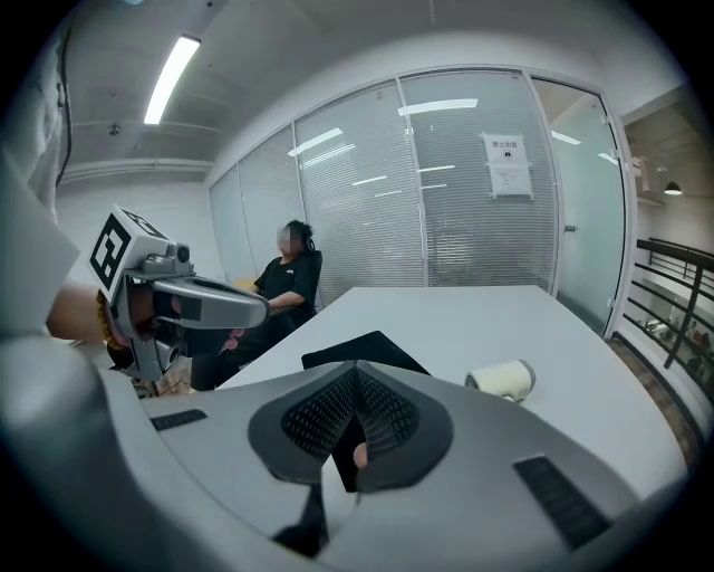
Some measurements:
[request] In this picture, how far from the camera is the surface at (x=395, y=293) in cm? Format: JSON
[reply] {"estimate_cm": 80.1}
[request] The surface at (x=298, y=153) is how far from the camera in cm? Format: JSON
[reply] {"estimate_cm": 138.3}
[request] How far apart are the surface at (x=308, y=261) and the surface at (x=395, y=293) in real space, point to point in cm? Format: JSON
[reply] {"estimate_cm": 62.3}
[request] Quick check: how far is the surface at (x=451, y=272) from the surface at (x=214, y=269) in cm? Format: JSON
[reply] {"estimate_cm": 361.2}
[request] Along the viewing direction, how far away is the surface at (x=486, y=155) in cm? Format: JSON
[reply] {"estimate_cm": 83.8}
[request] Let me check the distance from the surface at (x=486, y=155) to the surface at (x=482, y=356). Measure in cm. Format: JSON
[reply] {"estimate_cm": 132.2}
[request] What's nearer the camera in this picture, the surface at (x=451, y=272) or the surface at (x=482, y=356)? Format: JSON
[reply] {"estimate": "surface at (x=482, y=356)"}
[request] What distance is the surface at (x=214, y=269) from the camera at in cm? Format: JSON
[reply] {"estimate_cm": 253.1}
